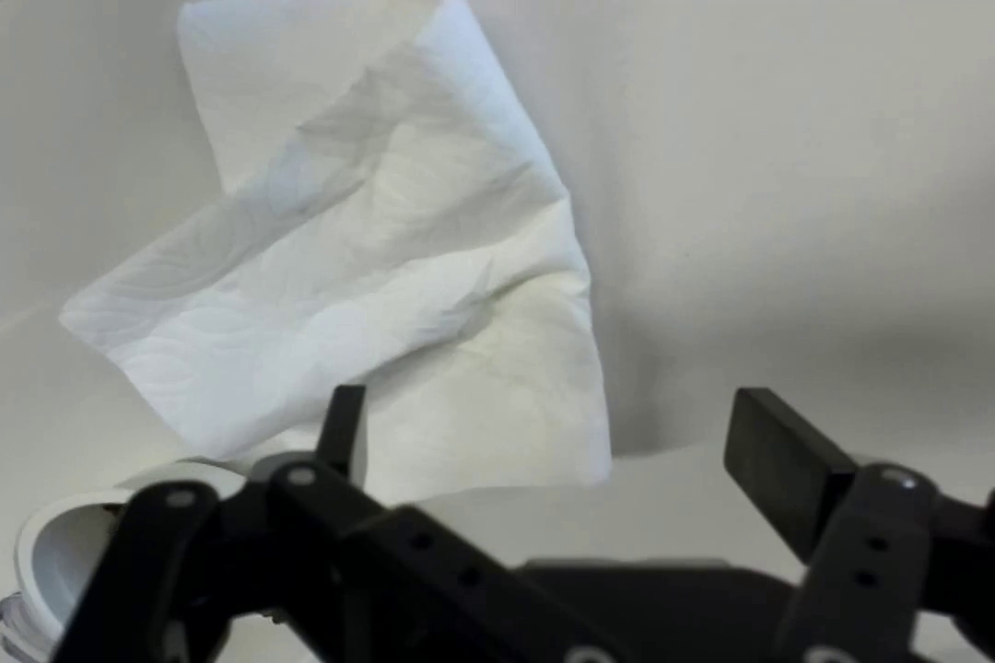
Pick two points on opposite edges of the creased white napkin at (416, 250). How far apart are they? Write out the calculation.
Physical size ≈ 13.8 cm
Endpoints: (142, 250), (579, 250)
Size in the image = 579 - 142 = 437 px
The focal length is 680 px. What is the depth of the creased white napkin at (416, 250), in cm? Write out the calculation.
Depth = focal length * physical size / size in the image = 680 * 13.8 / 437 = 21.5 cm
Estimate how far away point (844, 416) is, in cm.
25.0
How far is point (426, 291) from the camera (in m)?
0.228
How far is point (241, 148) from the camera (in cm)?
23.7
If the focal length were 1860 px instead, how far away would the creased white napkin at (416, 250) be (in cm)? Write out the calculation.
Depth = focal length * physical size / size in the image = 1860 * 13.8 / 437 = 58.7 cm
